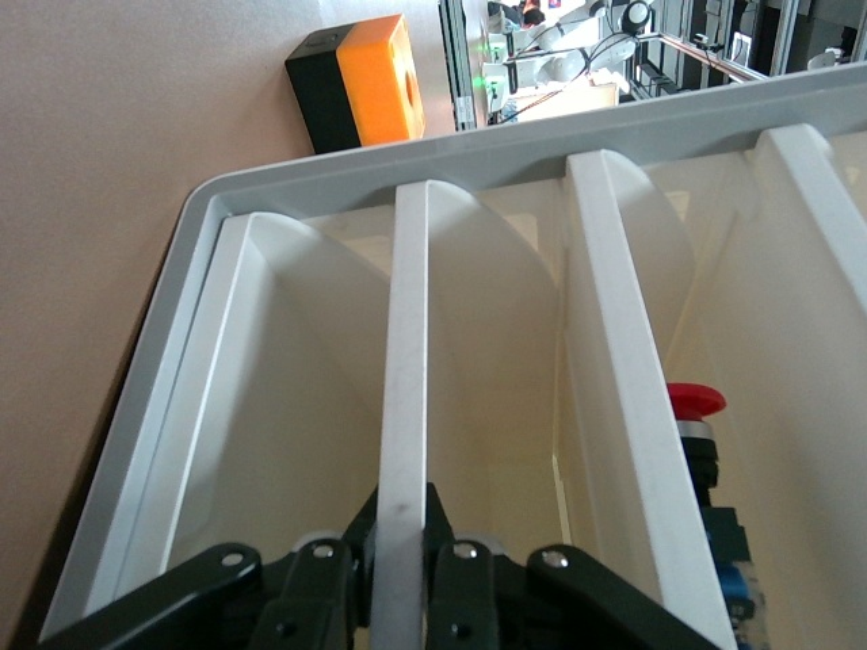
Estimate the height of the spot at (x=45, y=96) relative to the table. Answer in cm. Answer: 0.0 centimeters
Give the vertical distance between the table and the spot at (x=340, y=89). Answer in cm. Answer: 2.8 centimeters
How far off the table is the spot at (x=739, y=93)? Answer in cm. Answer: 20.6 centimeters
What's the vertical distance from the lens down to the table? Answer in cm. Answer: 12.8 centimeters
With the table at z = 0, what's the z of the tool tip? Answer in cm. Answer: 8.4 centimeters
